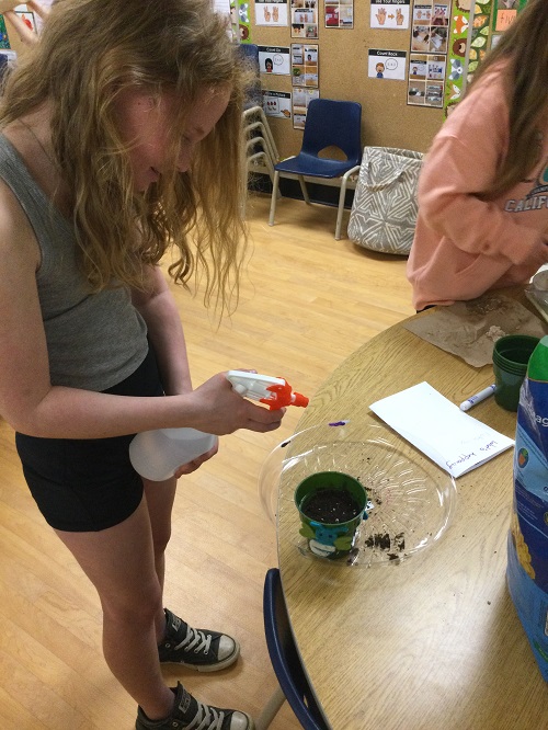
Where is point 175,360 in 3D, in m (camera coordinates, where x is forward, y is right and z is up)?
(1.17, -0.19, 0.01)

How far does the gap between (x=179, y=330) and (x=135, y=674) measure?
2.18 feet

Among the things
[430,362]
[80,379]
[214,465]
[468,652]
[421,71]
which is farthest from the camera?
[421,71]

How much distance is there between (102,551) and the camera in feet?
3.22

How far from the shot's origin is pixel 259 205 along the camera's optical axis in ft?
14.7

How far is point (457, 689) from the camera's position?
2.24 ft

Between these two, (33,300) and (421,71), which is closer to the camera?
(33,300)

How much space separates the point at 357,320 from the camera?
2965 millimetres

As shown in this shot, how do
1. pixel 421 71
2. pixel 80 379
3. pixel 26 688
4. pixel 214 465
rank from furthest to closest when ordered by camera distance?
1. pixel 421 71
2. pixel 214 465
3. pixel 26 688
4. pixel 80 379

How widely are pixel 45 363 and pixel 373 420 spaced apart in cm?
57

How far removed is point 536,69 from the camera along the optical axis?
1177mm

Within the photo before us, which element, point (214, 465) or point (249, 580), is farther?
point (214, 465)

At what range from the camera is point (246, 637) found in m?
1.60

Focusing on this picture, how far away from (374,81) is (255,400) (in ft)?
11.2

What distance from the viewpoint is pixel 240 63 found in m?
0.84

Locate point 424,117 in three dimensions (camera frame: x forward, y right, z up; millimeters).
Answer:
(3637, 906, 1486)

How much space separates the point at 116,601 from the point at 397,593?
0.52 meters

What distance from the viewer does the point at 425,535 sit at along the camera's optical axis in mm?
865

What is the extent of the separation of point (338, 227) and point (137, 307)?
286 centimetres

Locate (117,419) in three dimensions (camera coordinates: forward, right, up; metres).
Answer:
(0.83, -0.21, -0.07)

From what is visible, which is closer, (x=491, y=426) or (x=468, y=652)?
(x=468, y=652)

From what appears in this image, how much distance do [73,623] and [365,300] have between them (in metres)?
2.08

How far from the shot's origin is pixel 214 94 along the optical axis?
0.79 metres
